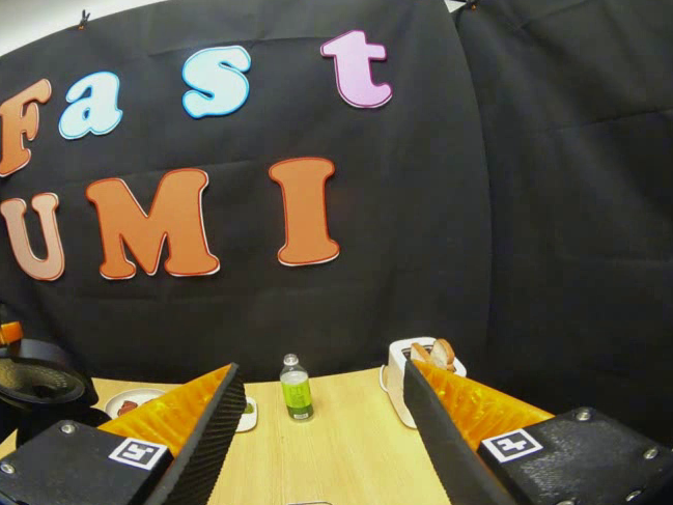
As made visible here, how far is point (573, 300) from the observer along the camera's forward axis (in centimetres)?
64.3

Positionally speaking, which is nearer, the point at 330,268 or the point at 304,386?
the point at 304,386

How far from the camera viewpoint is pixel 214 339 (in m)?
0.81

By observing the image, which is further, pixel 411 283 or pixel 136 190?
pixel 411 283

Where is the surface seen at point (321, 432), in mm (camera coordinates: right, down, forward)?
(-24, 426, 593)

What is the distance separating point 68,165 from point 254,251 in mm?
593

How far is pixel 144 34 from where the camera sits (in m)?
0.61

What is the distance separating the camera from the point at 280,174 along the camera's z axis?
0.76m

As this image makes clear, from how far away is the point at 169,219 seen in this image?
2.401ft

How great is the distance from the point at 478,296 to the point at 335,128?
0.67 m

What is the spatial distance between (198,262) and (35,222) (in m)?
0.55

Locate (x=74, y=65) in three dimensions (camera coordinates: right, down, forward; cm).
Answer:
(-76.2, -59.1, 57.8)

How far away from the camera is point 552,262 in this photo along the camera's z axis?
0.70 metres

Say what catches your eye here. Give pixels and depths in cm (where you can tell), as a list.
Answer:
- toaster (423, 358)
- green bottle (296, 389): 61.5 cm

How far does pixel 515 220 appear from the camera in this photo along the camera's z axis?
2.653 ft

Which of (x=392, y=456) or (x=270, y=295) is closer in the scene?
(x=392, y=456)

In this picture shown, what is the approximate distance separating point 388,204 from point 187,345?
2.246ft

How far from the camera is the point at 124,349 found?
30.65 inches
